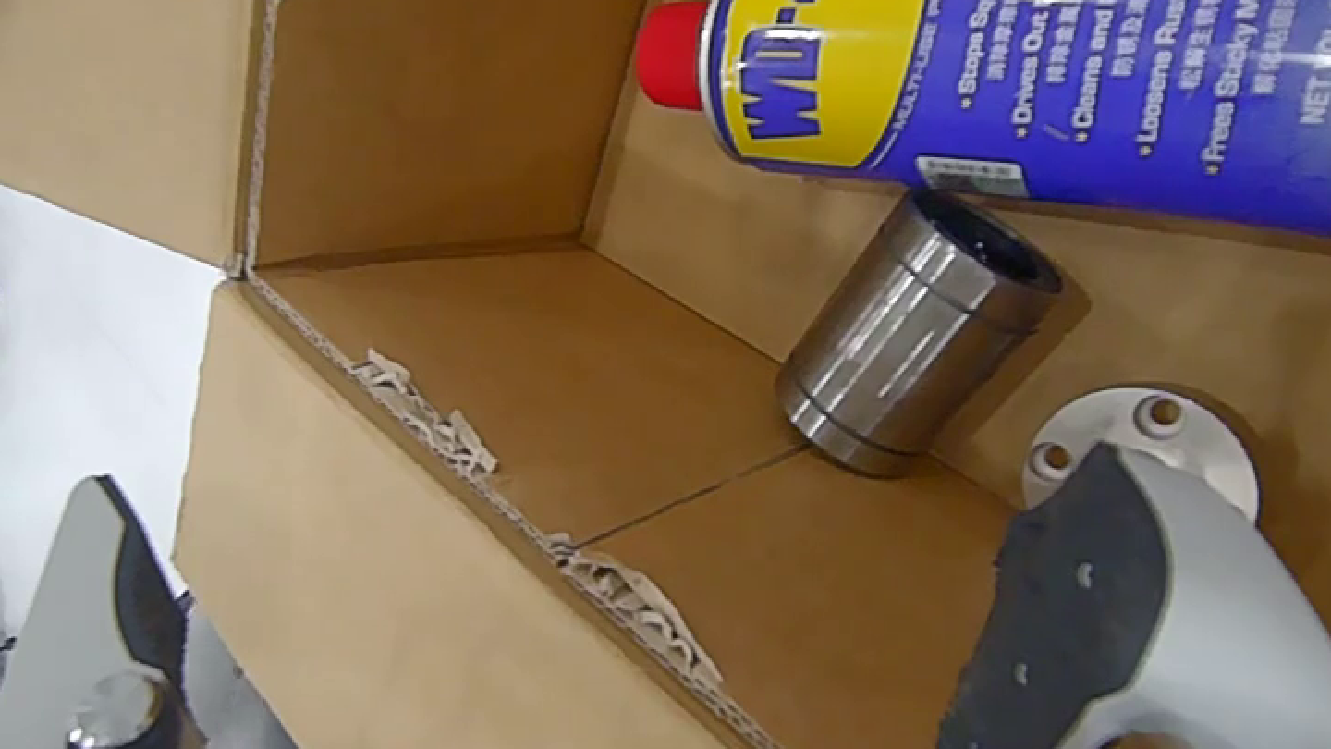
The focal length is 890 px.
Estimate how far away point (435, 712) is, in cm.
22.6
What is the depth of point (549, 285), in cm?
32.1
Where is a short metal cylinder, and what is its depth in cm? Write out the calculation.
Position in the image: (910, 339)
Edges: (802, 440), (1006, 228)
Size in the image = sqrt((1006 - 802)^2 + (440 - 228)^2) = 294 px
Actual size: about 8.4 cm
Distance from the camera = focal length * actual size / size in the image = 890 * 8.4 / 294 = 25.4 cm
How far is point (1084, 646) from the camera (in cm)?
7.9
